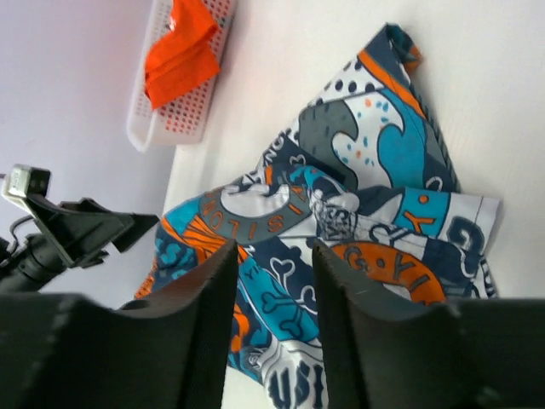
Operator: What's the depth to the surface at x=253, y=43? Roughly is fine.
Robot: 52 centimeters
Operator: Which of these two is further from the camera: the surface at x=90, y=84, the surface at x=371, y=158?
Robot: the surface at x=90, y=84
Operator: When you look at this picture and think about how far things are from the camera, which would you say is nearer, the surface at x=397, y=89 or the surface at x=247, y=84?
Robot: the surface at x=397, y=89
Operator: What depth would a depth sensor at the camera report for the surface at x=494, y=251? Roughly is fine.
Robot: 20 centimeters
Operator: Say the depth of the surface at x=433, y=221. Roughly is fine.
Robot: 22 centimeters
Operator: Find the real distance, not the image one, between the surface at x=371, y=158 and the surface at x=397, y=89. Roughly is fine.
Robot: 6 centimeters
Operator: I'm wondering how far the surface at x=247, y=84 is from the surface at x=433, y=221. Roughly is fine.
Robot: 39 centimeters
